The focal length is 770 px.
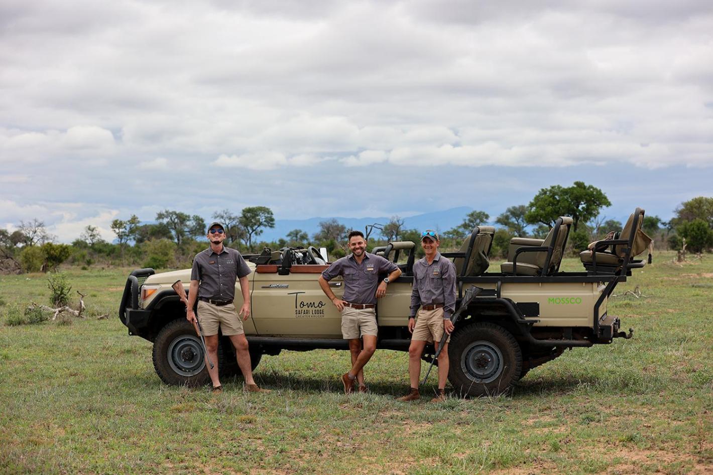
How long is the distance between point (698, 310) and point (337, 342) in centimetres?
1043

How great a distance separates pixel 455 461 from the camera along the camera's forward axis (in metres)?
6.03

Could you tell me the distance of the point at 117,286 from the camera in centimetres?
3023

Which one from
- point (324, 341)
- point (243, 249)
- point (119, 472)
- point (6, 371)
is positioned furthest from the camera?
point (243, 249)

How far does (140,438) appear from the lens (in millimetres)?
6754

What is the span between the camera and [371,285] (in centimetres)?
850

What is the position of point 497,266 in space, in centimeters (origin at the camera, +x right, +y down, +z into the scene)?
(558, 113, 3053)

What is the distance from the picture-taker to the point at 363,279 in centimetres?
848

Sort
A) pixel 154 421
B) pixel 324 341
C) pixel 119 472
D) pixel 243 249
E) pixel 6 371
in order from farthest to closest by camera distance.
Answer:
pixel 243 249 → pixel 6 371 → pixel 324 341 → pixel 154 421 → pixel 119 472

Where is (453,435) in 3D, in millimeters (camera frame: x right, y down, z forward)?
(855, 1755, 6844)

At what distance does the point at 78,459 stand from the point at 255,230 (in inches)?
1962

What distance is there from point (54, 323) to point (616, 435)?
13076mm

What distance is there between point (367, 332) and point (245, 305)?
141 centimetres

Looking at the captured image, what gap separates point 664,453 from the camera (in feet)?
20.1

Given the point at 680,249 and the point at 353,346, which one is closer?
the point at 353,346

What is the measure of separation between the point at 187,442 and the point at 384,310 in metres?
2.91

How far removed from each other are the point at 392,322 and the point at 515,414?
1.79m

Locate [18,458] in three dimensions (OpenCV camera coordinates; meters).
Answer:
(-2.63, 1.72, 6.02)

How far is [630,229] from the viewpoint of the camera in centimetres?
836

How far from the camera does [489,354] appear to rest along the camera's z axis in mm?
8508

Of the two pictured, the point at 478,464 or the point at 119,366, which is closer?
the point at 478,464

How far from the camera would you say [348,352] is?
12.6 meters

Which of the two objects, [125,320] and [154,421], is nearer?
[154,421]
